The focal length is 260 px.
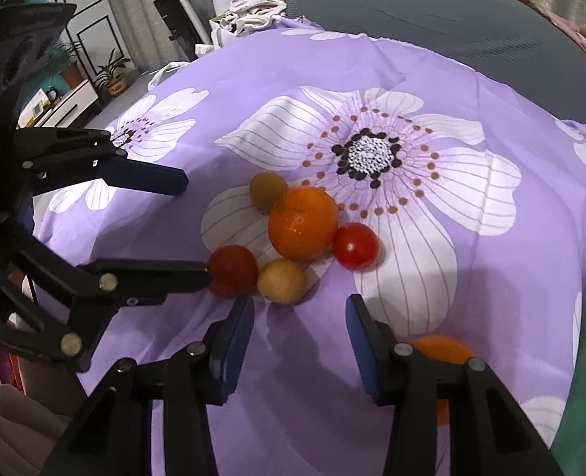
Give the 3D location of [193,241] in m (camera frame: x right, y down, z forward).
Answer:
(-0.064, 0.002, 0.157)

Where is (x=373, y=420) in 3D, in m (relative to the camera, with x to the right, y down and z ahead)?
(0.040, 0.093, 0.100)

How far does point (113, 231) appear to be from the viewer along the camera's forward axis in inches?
6.92

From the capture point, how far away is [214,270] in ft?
0.438

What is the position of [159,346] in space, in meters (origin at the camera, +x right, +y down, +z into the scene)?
(-0.077, 0.063, 0.123)

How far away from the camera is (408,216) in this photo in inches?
6.15

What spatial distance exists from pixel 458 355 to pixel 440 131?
0.165m

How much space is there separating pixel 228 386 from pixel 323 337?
71 mm

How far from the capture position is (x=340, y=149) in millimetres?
186

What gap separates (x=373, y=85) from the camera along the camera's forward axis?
0.753 ft

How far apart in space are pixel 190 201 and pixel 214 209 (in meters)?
0.018

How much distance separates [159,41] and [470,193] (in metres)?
2.155

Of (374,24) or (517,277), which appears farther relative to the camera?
(374,24)

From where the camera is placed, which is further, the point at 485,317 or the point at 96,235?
the point at 96,235

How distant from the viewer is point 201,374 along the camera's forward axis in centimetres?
6.9

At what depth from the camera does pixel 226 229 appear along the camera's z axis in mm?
165

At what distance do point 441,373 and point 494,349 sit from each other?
7.4 cm

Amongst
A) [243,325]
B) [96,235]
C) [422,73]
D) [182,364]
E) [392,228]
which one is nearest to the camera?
[182,364]

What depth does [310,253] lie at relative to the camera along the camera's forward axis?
0.451 ft

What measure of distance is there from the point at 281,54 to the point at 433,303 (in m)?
0.401

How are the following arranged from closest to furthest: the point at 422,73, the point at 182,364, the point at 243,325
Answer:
the point at 182,364 → the point at 243,325 → the point at 422,73

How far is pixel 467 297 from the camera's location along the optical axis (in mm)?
121
